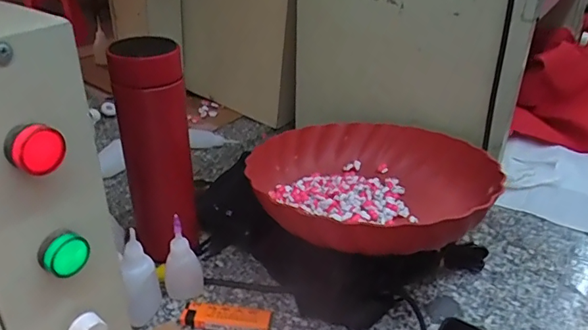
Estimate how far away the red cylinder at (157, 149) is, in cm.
50.1
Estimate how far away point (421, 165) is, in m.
0.468
